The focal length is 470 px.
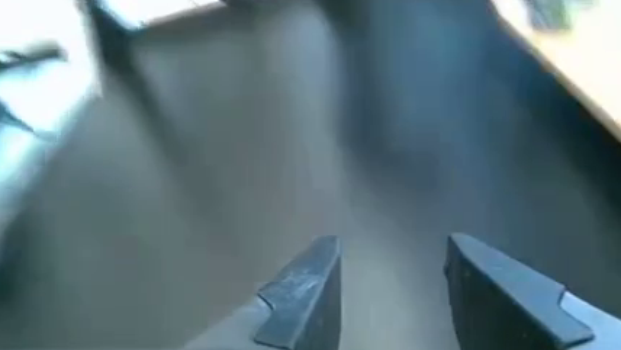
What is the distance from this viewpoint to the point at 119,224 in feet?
1.38

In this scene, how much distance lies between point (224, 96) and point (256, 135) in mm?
99

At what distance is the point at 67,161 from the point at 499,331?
53.2cm

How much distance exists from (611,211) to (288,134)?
10.87 inches

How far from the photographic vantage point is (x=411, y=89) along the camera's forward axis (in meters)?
0.45

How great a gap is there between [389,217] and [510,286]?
0.27m

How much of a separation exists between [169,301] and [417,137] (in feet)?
0.76

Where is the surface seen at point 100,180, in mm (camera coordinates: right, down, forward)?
(-201, 5, 476)

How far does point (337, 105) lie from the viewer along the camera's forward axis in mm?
462

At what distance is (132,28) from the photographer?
0.76m

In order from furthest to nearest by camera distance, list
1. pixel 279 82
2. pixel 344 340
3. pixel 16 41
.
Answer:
pixel 16 41 → pixel 279 82 → pixel 344 340

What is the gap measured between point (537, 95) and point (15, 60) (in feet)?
2.54

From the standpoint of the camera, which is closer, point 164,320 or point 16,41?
point 164,320

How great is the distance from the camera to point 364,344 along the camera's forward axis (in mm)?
275

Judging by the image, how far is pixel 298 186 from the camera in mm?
392

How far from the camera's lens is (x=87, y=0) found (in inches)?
27.90

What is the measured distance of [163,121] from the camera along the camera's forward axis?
1.739ft

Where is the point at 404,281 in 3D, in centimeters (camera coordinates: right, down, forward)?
(6.1, 6.8, 29.9)

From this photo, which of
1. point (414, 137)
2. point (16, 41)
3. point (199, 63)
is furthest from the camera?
point (16, 41)

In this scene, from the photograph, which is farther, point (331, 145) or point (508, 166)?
point (331, 145)

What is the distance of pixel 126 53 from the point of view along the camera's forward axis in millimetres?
701

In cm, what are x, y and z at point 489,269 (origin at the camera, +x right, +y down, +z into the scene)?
(3.2, 1.7, 8.2)

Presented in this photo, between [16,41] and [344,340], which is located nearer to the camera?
[344,340]
